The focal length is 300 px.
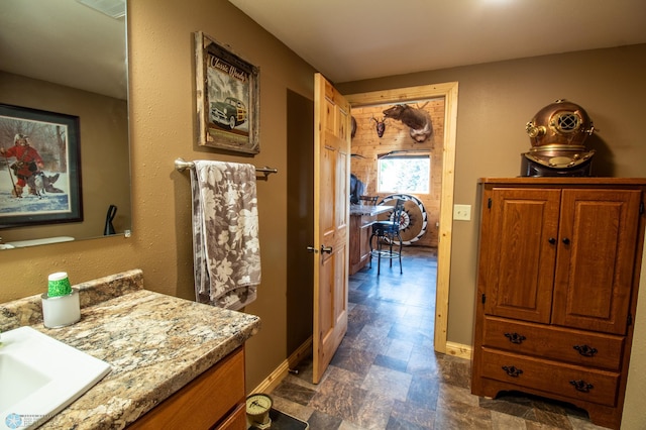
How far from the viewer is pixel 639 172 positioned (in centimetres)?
191

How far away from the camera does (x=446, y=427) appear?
5.56 feet

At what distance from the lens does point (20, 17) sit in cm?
81

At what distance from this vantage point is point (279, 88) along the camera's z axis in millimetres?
1920

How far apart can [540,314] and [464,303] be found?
0.61 m

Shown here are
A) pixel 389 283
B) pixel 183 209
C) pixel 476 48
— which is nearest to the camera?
pixel 183 209

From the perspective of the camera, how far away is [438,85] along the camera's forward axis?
2.32m

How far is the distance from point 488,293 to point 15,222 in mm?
2234

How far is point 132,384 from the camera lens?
0.61 m

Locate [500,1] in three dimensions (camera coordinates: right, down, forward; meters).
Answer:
(0.86, -1.03, 1.46)

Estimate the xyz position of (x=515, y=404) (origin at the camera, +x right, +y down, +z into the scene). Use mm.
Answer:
(1204, 1185, 1890)

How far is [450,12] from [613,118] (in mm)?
1342

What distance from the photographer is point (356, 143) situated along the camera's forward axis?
22.1 ft

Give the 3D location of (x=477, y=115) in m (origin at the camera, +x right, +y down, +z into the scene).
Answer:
(1.15, -0.74, 2.25)

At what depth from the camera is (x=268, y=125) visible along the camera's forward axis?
72.6 inches

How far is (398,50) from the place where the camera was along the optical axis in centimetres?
202

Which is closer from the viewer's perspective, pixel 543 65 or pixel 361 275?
pixel 543 65

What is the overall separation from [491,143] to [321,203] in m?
1.35

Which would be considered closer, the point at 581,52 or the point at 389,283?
the point at 581,52

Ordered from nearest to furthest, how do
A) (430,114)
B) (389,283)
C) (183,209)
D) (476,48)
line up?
(183,209)
(476,48)
(389,283)
(430,114)

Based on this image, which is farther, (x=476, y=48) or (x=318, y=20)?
(x=476, y=48)

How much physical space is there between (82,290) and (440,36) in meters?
2.14

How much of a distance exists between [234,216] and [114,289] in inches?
21.2
